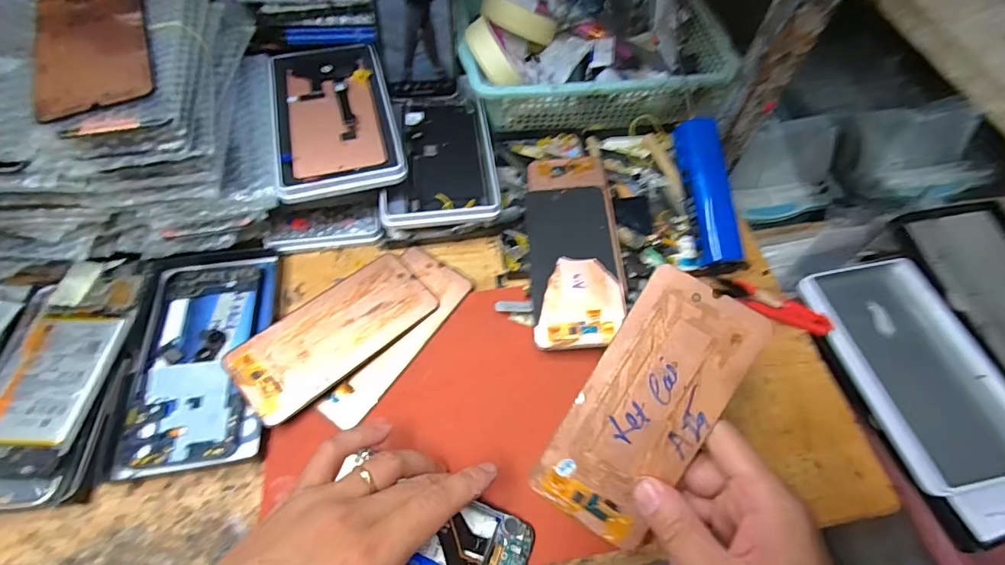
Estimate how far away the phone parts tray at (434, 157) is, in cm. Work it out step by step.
Opposite edges: (439, 105), (439, 227)
Real span ≈ 11.3 cm
Apparent span = 227 − 105 = 122 px
Focal length ≈ 460 px
Distance from the camera = focal length × real span ÷ apparent span = 460 × 11.3 ÷ 122 = 42.6 cm
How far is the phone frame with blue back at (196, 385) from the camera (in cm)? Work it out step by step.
Opposite edges: (205, 263), (184, 470)
Real span ≈ 16.2 cm
Apparent span = √((205 − 184)² + (470 − 263)²) = 208 px
Distance from the camera = focal length × real span ÷ apparent span = 460 × 16.2 ÷ 208 = 35.8 cm
